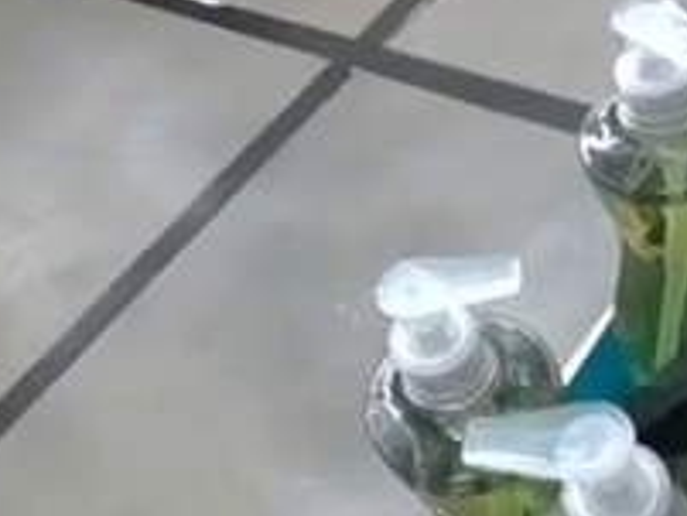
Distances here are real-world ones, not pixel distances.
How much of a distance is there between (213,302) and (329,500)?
18.96 inches

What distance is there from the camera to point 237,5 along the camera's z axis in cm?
257.0

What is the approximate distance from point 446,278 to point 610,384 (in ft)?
0.713

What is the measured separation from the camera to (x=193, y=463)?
175.7 centimetres

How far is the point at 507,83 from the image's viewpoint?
2083 mm

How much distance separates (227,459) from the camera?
1738mm

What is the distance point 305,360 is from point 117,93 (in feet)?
3.256

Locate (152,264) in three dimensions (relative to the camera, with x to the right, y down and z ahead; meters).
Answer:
(-0.364, 0.010, 2.088)

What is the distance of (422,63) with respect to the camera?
7.234 feet

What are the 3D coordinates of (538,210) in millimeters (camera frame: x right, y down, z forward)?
(319, -82, 1853)

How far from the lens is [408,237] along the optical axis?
6.275ft

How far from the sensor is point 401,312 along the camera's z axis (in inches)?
12.61

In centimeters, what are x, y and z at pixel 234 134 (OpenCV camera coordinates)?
(-22.8, -25.6, 226.3)

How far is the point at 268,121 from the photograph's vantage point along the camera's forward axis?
7.386 ft

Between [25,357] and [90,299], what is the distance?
15.9cm

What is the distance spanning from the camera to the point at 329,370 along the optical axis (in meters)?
1.785

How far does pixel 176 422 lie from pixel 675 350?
4.755 ft

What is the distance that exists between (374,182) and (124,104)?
744 mm
